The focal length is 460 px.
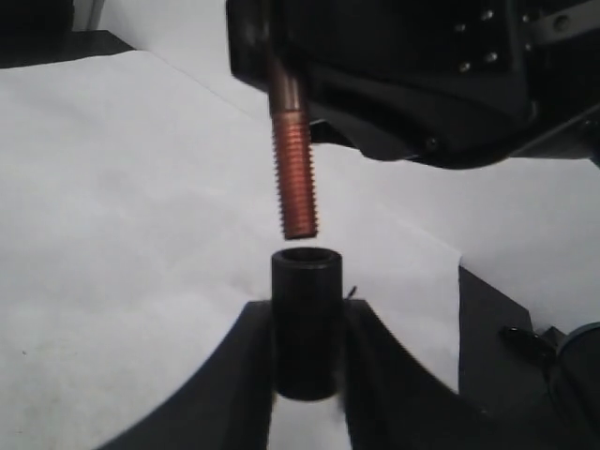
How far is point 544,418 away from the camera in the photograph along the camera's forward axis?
0.348 metres

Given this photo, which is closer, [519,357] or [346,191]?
[519,357]

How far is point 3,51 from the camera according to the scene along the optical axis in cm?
53.5

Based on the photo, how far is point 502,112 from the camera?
148 millimetres

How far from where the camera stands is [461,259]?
2.177ft

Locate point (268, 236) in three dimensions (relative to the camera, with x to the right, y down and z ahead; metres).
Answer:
(-0.035, 0.035, 0.506)

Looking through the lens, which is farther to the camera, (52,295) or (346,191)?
(346,191)

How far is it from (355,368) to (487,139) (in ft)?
0.340

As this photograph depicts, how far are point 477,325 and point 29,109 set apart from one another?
0.560 m

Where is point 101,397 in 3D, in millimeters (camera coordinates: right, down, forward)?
(-125, 122, 295)

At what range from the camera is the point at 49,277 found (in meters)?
0.347

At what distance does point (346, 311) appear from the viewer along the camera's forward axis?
10.7 cm

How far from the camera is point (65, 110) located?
516mm

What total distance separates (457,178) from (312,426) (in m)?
0.389

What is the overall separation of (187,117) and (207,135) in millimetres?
43

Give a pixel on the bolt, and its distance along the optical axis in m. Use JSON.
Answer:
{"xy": [295, 179], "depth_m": 0.111}

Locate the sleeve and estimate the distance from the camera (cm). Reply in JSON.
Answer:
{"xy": [307, 300], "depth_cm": 10.6}

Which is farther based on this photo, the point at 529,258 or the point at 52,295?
the point at 529,258

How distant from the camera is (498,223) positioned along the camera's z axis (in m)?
0.624
